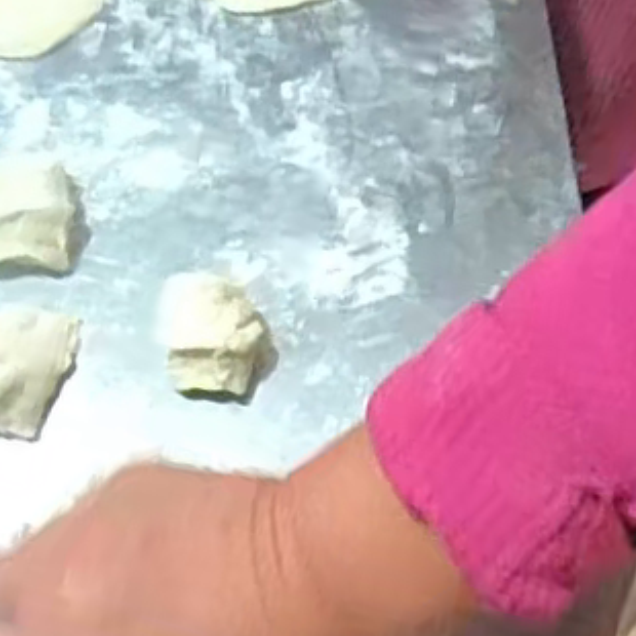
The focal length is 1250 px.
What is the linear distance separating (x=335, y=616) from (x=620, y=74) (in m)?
0.66

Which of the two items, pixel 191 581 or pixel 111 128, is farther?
pixel 111 128

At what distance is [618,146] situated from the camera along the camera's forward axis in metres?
1.00

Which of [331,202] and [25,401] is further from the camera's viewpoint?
[331,202]

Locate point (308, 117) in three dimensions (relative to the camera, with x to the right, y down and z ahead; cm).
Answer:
(-0.5, -9.8, 61.6)

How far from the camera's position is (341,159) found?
608 millimetres

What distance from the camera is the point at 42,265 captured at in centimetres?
57.5

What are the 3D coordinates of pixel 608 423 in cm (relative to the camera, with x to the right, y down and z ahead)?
(7.7, 2.8, 33.9)

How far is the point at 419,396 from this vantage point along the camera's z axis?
0.37 metres

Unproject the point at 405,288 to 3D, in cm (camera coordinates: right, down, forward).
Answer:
(4.0, -1.4, 58.4)

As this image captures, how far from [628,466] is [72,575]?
17.2 centimetres

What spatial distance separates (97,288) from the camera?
581mm

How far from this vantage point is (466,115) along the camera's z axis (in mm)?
617

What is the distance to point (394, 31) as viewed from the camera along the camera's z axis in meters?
0.64

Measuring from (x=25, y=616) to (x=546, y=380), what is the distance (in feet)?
0.57

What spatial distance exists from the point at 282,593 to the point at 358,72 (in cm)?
31.8

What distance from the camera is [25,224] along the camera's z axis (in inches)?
22.22

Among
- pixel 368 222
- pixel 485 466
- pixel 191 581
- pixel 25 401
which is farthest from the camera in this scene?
pixel 368 222

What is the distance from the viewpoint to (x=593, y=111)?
979mm

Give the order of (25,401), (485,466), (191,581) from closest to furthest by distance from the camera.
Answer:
(485,466) < (191,581) < (25,401)

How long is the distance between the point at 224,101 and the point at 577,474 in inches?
13.08

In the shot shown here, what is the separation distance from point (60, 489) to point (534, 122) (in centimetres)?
28.6

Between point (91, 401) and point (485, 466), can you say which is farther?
point (91, 401)
